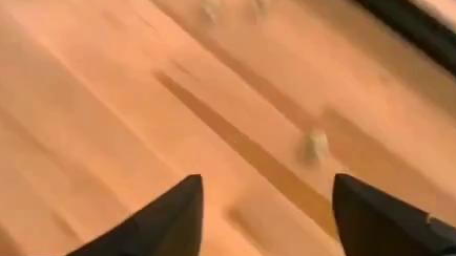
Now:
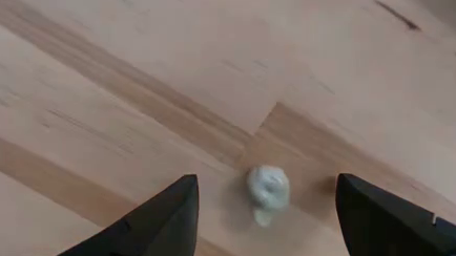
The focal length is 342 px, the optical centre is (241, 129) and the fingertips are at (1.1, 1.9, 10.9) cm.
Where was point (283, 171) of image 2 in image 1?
[325, 134]
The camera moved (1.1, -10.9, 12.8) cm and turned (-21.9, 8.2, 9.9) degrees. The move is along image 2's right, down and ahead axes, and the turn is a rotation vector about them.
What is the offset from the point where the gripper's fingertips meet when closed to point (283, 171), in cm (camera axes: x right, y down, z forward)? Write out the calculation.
In image 1: (325, 134)
Lens distortion: small
Corrected for the turn = (325, 134) rotated by (21.9, -8.2, -9.9) degrees = (266, -12)
Shift in y = -12 − 171 = -183 px
Pixels from centre = -12 − 129 = -141 px
Depth = (focal length × move down − pixels from centre × move ahead) ÷ shift = (342 × (-10.9) − (-141) × 12.8) ÷ (-183) = (-3727.8 − (-1804.8)) ÷ (-183) = -1923 ÷ (-183) = 10.5 cm
Right of the camera = (x − centre x) × depth ÷ focal length = (283 − 241) × 10.5 ÷ 342 = 1.3 cm
Down from the camera = (y − centre y) × depth ÷ focal length = (171 − 129) × 10.5 ÷ 342 = 1.3 cm
Offset = (right, down, depth) − fingertips = (1.3, 1.3, 10.5) − (1.1, 1.9, 10.9) = (0.2, -0.6, -0.4) cm
Would closing now pinch that exact spot? yes
